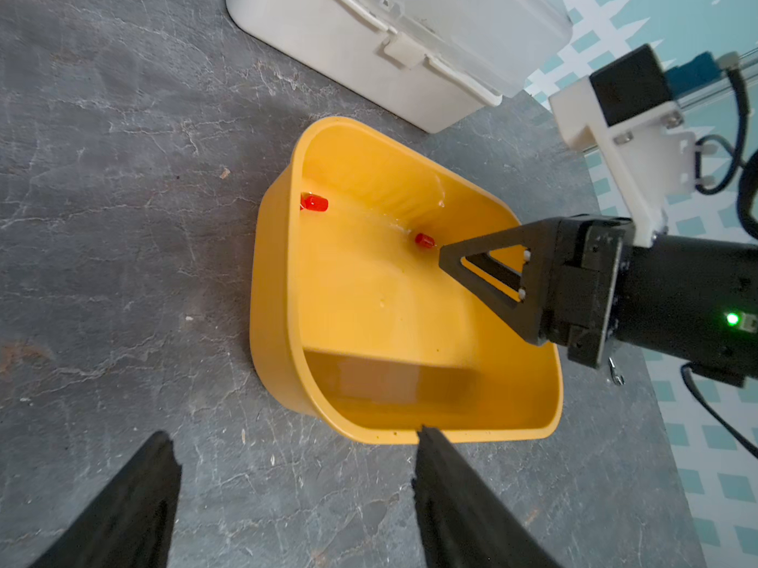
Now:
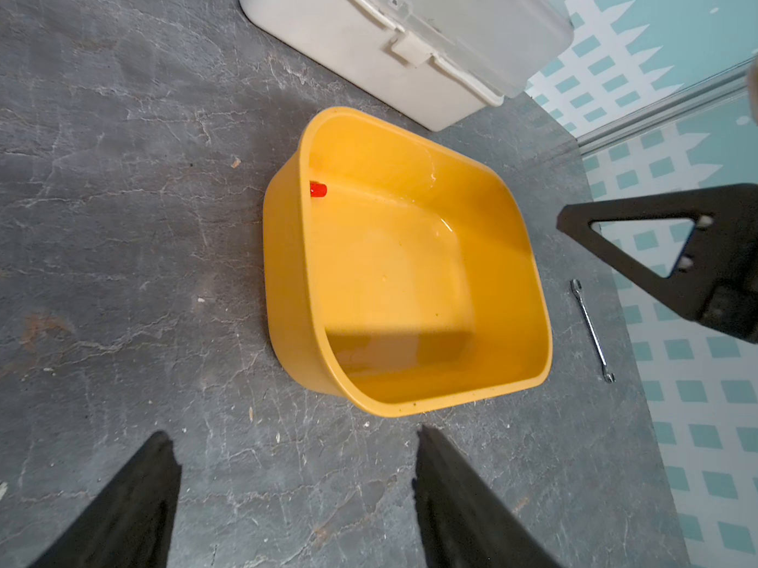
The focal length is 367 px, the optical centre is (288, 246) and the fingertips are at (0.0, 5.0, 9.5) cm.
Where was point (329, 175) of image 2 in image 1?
[329, 189]
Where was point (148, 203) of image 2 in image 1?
[132, 218]
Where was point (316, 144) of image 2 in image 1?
[310, 154]
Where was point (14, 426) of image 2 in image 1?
out of view
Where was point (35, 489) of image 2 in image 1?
[10, 529]
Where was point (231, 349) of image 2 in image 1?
[222, 368]
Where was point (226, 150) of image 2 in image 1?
[214, 161]
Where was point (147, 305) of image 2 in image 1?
[131, 326]
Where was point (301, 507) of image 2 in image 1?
[298, 533]
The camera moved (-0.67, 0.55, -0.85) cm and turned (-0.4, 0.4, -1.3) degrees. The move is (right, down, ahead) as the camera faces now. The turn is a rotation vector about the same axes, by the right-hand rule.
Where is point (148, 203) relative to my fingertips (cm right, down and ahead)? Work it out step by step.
In image 1: (132, 218)
Lens distortion: small
Corrected for the turn = (132, 218) rotated by (0.4, -0.4, 1.3) degrees = (130, 212)
Parallax in x = 130 - 148 = -18 px
Pixels from centre = 130 - 288 = -158 px
Depth = (focal length * move right - pixels from centre * move ahead) / parallax = (367 * (-0.67) - (-158) * (-0.85)) / (-18) = (-245.89 - 134.3) / (-18) = -380.19 / (-18) = 21.1 cm
Right of the camera = (x - centre x) * depth / focal length = (148 - 288) * 21.1 / 367 = -8.0 cm
Down from the camera = (y - centre y) * depth / focal length = (203 - 246) * 21.1 / 367 = -2.5 cm
Offset = (right, down, depth) - fingertips = (-8.0, -2.5, 21.1) - (0.0, 5.0, 9.5) = (-8.0, -7.5, 11.6) cm
Is that point where the fingertips would close? no
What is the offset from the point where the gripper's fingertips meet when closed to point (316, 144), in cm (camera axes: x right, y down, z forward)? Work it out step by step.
In image 1: (310, 154)
Lens distortion: small
Corrected for the turn = (310, 154) rotated by (0.4, -0.4, 1.3) degrees = (310, 152)
Parallax in y = 152 - 144 = 8 px, too small to triangulate
Estimated depth ~ 23.0 cm
Right of the camera ~ 1.7 cm
Down from the camera ~ -6.0 cm
Offset = (right, down, depth) - fingertips = (1.7, -6.0, 23.0) - (0.0, 5.0, 9.5) = (1.7, -11.0, 13.5) cm
Is that point where the fingertips would close? no
